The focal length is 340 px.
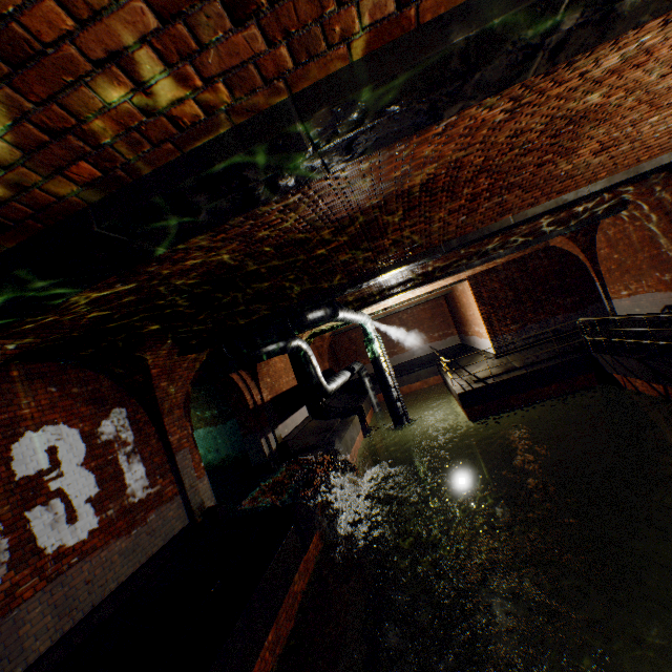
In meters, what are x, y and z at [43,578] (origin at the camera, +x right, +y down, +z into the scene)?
(-4.21, 3.48, 4.83)

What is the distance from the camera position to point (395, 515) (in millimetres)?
15055

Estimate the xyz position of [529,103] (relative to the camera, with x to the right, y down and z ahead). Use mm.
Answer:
(1711, -2054, 2967)

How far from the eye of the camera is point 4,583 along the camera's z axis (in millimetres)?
4434

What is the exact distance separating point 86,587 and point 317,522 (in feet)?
15.3

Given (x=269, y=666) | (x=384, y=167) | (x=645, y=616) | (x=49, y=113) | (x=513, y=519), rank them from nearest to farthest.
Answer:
(x=49, y=113) → (x=384, y=167) → (x=269, y=666) → (x=645, y=616) → (x=513, y=519)

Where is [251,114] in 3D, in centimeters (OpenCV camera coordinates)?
(-41, -108, 164)

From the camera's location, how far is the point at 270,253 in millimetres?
4598

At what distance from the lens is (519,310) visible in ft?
49.4

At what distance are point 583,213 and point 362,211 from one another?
8883 mm

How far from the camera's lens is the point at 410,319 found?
25828 mm

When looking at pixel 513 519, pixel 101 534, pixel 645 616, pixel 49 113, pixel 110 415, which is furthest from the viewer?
pixel 513 519

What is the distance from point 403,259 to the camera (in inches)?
252

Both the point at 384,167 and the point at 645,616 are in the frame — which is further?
the point at 645,616

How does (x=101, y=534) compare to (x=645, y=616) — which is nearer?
(x=101, y=534)

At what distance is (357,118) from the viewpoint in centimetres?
171

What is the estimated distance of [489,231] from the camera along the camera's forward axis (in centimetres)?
607

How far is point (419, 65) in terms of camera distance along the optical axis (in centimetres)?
151

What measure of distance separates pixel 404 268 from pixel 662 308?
11.0 meters

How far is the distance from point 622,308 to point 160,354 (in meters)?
16.7

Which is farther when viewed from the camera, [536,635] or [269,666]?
[536,635]

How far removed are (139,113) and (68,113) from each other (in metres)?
0.27

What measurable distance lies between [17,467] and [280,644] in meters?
5.05
